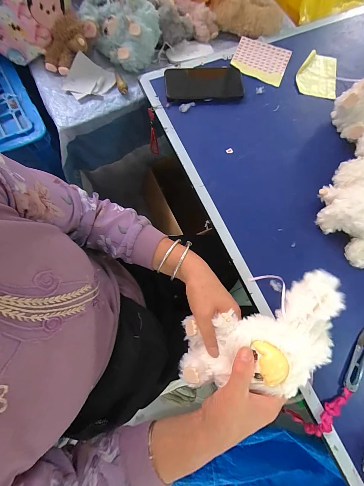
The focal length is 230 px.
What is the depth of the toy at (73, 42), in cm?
50.2
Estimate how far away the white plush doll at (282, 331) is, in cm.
30.5
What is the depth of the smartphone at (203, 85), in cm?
49.4
